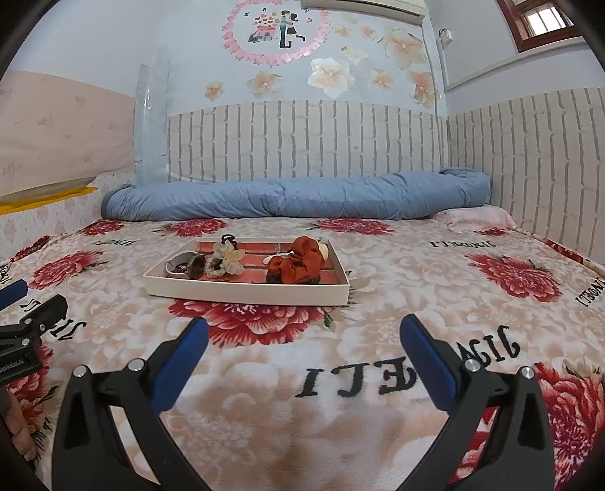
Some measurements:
closest to lens, the tray @ (x=246, y=293) or the surface at (x=379, y=397):
the surface at (x=379, y=397)
depth to the surface at (x=269, y=64):
43.0 inches
depth order the surface at (x=202, y=143) vs the surface at (x=383, y=277) - farther:
the surface at (x=202, y=143)
sensor-to-surface at (x=428, y=139) distance:
48.4 inches
lens-to-surface at (x=314, y=272) distance:
14.0 inches
